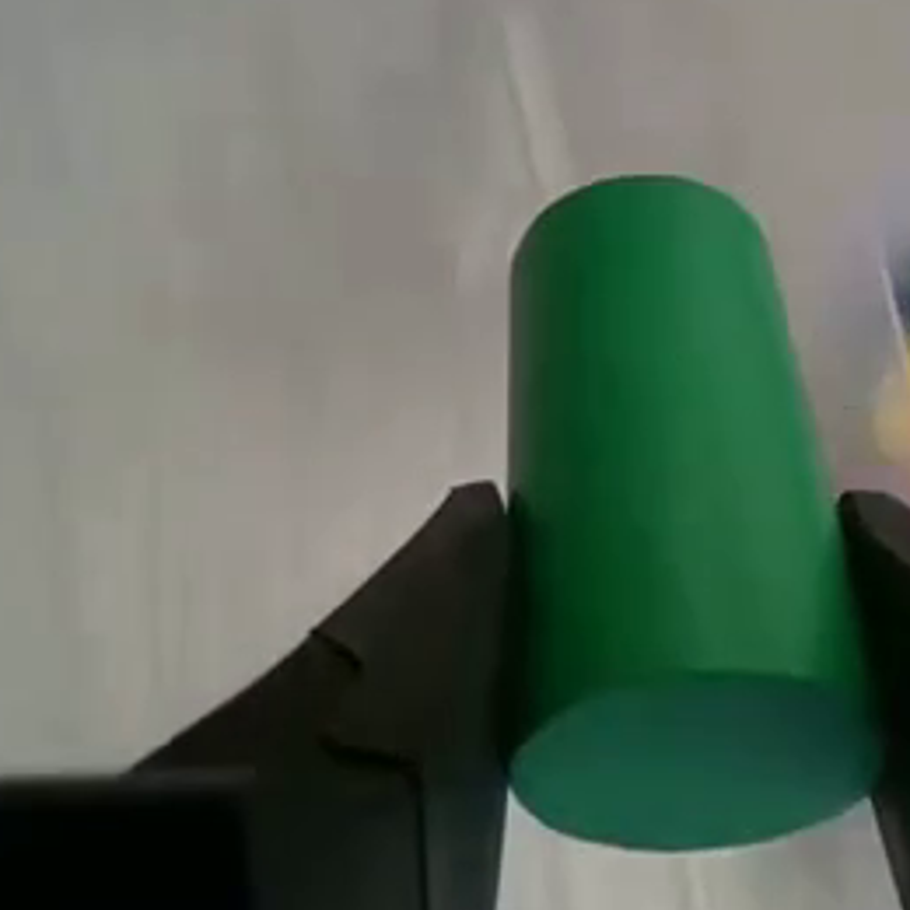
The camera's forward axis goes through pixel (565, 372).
1. Give me the signed offset of the green cylinder from the camera along each of the axes x right, y down, z forward, in cm.
1.0, 2.9, 8.7
